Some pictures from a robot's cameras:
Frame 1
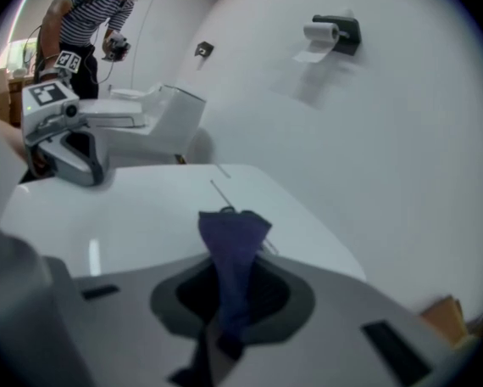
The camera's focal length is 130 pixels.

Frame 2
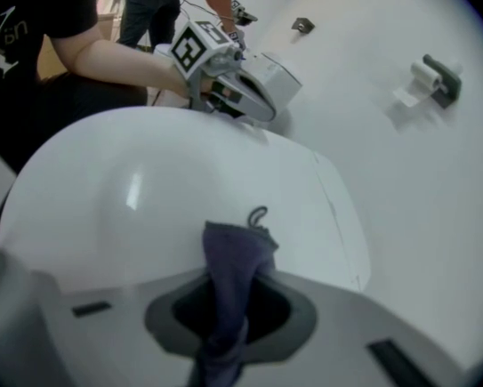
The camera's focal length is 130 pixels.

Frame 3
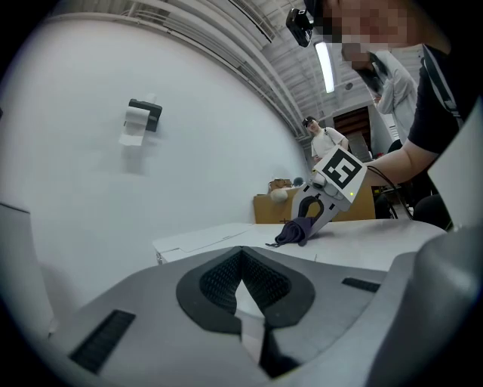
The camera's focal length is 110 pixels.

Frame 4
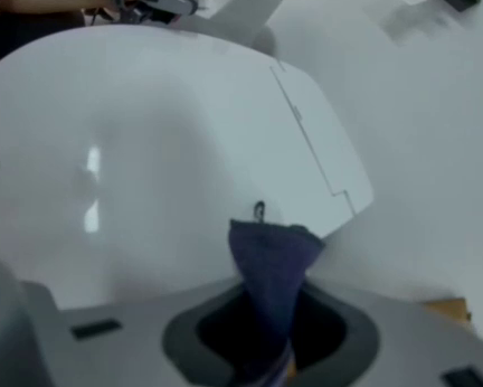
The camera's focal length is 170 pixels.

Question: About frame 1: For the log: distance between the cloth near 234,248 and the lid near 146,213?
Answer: around 9.6 centimetres

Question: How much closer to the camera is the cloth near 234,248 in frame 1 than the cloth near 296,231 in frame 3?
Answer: 12.5 centimetres

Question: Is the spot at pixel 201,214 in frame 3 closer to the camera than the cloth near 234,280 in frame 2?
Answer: nope

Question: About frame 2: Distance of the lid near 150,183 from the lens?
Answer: around 11.0 centimetres

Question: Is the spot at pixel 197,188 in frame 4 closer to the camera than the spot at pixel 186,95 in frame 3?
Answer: yep

